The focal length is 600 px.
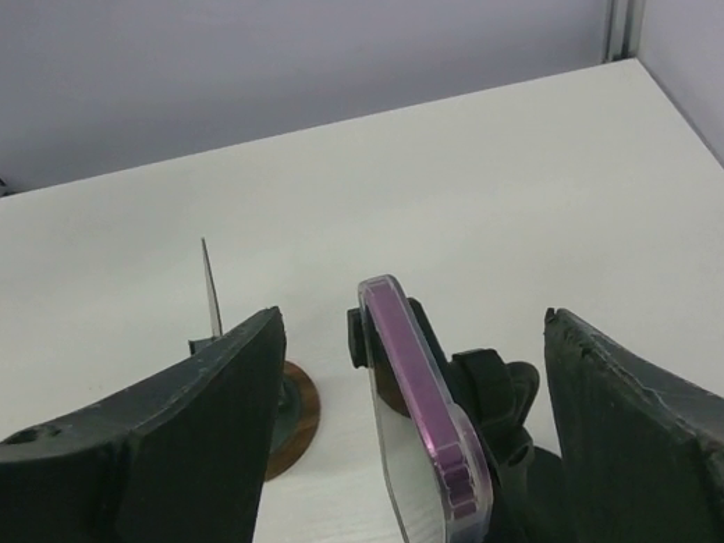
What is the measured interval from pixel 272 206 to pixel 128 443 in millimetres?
507

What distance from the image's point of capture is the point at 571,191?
1.663 feet

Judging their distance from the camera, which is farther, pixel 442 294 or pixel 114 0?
pixel 114 0

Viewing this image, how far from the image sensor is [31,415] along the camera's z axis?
478 millimetres

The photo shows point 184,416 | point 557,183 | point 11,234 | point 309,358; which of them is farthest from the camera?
point 11,234

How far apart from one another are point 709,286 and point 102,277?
0.505 meters

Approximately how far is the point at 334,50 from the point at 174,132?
0.206 m

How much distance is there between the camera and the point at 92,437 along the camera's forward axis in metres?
0.076

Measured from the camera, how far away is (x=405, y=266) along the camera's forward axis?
0.493 meters

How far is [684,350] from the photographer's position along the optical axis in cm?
39.6

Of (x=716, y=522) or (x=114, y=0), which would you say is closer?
(x=716, y=522)

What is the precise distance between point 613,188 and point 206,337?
361mm

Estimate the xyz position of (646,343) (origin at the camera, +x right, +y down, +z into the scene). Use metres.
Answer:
(0.200, 0.050, 0.405)

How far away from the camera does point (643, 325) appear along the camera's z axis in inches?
16.27

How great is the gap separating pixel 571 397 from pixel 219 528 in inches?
2.75

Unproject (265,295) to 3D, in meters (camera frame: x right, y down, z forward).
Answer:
(-0.077, 0.020, 0.504)

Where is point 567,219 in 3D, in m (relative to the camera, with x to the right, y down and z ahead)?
(0.173, -0.044, 0.489)

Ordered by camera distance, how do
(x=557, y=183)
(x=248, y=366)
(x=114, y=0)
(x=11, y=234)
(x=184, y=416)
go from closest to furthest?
(x=184, y=416) → (x=248, y=366) → (x=557, y=183) → (x=114, y=0) → (x=11, y=234)

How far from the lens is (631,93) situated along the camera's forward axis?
57.0 cm

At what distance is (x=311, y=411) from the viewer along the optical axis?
42.4 cm

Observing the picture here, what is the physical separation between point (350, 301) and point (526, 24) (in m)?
0.373

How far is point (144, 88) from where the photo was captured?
0.651 metres
